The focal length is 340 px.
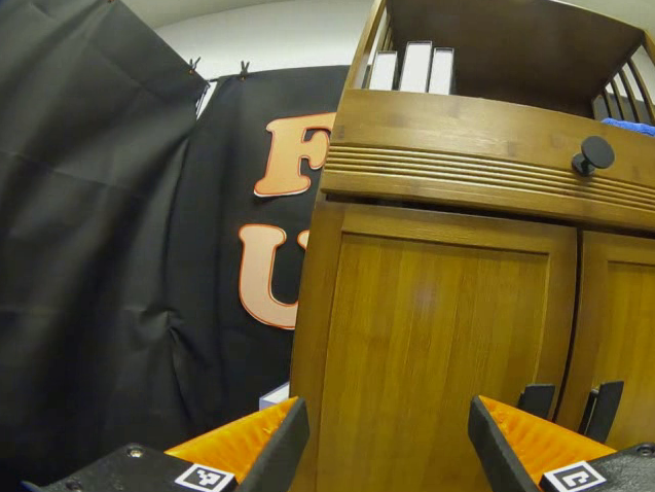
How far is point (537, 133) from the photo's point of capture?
28.8 cm

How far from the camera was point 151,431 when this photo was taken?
2.513 feet

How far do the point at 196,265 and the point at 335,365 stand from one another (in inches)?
31.37

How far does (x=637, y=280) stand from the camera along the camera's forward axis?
25.1 centimetres

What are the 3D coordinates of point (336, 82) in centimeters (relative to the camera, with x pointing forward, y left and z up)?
(102.8, -0.8, 64.6)

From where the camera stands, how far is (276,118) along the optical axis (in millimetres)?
1062

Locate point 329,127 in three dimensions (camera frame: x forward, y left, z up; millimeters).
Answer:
(977, 5, 422)

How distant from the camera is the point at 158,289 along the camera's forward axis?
0.883 metres

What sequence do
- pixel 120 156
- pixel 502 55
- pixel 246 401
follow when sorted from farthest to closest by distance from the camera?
pixel 246 401 → pixel 120 156 → pixel 502 55

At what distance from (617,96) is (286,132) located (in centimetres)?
99.7

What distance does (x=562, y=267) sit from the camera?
274 millimetres

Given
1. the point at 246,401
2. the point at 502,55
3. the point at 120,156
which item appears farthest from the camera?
the point at 246,401

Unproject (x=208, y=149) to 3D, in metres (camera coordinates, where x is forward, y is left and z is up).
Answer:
(1.060, 0.430, 0.372)

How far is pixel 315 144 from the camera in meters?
0.986

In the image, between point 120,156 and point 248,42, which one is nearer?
point 120,156

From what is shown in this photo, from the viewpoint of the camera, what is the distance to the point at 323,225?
326 mm

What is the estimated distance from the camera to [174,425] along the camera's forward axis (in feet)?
2.730

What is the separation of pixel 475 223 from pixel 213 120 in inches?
44.11

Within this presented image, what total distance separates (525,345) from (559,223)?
5.88 inches

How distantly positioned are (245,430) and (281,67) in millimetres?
1508

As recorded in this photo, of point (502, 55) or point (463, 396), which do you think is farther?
point (502, 55)

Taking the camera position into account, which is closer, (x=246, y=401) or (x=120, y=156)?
(x=120, y=156)

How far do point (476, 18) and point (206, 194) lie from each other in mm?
965
